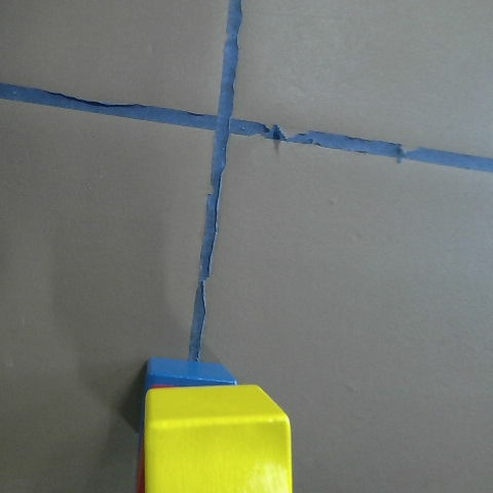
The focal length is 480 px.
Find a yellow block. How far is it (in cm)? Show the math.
Location: (214, 439)
Endpoints: (145, 439), (290, 439)
Size in the image = 290 - 145 = 145 px
Real size ≈ 5.1 cm
Distance from the camera = focal length · real size / size in the image = 480 · 5.1 / 145 = 16.9 cm
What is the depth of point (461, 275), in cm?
33.4
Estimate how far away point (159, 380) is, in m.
0.26
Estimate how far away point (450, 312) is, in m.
0.33
